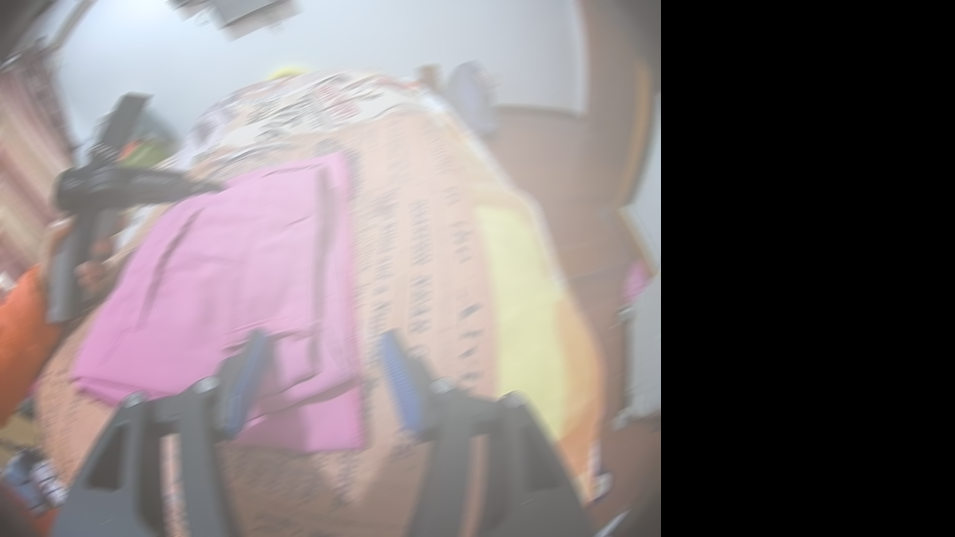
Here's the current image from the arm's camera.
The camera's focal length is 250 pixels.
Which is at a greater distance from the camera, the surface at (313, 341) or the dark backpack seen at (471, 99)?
It's the dark backpack seen at (471, 99).
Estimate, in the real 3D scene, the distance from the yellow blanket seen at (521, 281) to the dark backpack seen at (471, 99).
I'd say 139.5 cm.
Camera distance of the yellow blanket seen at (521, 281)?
Roughly 13.6 cm from the viewpoint.
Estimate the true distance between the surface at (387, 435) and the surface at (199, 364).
Somewhere around 10.2 cm.
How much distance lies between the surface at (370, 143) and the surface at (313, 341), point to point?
I'd say 25.2 cm.
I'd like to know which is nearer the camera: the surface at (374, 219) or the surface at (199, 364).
Going with the surface at (199, 364).
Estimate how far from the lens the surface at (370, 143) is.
27.6 cm from the camera.
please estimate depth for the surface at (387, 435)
About 10.3 cm from the camera.
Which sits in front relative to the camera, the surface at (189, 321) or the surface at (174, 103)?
That's the surface at (189, 321).
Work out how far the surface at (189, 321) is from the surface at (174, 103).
It comes to 188.1 cm.
